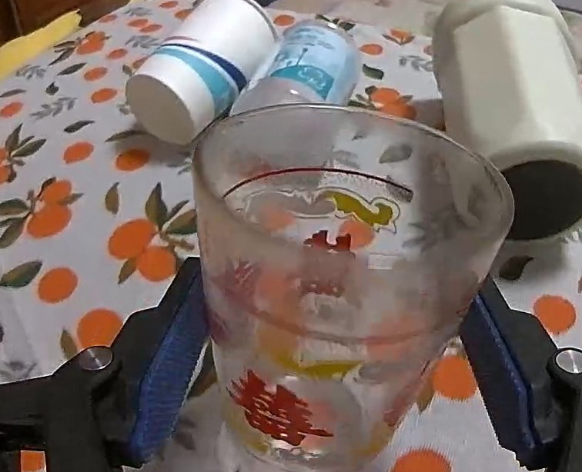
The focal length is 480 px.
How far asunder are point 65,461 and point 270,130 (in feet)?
0.286

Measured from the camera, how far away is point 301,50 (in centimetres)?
23.9

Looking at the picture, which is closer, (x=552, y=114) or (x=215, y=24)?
(x=552, y=114)

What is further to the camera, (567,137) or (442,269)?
(567,137)

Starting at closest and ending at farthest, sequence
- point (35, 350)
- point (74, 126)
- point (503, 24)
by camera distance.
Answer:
point (35, 350) < point (503, 24) < point (74, 126)

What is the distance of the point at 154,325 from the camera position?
94 mm

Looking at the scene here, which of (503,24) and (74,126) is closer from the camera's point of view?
(503,24)

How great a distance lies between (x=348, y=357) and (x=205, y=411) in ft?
0.326

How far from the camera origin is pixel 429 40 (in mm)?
363

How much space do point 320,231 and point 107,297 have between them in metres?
0.121

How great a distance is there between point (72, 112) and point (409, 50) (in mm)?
265

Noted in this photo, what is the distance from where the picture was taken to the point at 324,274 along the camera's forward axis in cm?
7.9

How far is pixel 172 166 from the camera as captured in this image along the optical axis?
262 millimetres

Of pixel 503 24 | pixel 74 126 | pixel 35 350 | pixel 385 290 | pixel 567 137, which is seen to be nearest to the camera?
pixel 385 290

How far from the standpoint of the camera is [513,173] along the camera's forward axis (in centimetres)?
17.4

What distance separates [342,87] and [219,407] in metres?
0.171

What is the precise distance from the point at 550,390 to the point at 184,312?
75mm

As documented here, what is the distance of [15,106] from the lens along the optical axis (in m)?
0.314

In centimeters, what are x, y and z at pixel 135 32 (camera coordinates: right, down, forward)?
(-14.9, -18.2, 39.3)

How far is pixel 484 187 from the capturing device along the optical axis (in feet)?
0.326

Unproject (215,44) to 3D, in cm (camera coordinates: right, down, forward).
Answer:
(-4.5, -10.9, 25.4)

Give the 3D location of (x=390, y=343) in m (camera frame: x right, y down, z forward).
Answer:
(0.019, 0.021, 0.089)

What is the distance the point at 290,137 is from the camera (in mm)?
118
